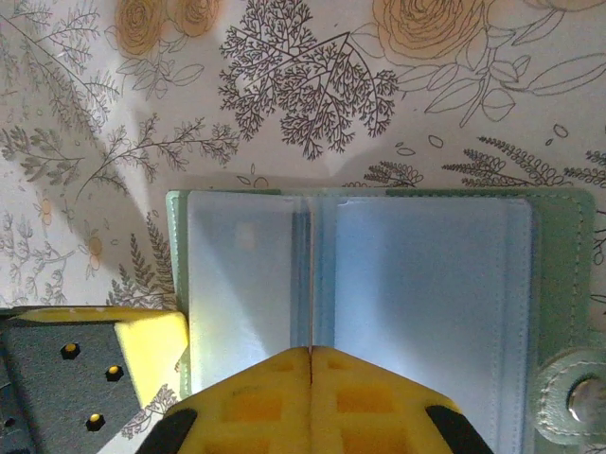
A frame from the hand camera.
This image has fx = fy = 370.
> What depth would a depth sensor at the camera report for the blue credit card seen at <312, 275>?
It's 13.6 cm away.
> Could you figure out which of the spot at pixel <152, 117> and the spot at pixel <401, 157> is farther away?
I think the spot at pixel <152, 117>.
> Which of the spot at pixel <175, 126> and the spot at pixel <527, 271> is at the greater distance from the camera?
The spot at pixel <175, 126> is deeper.
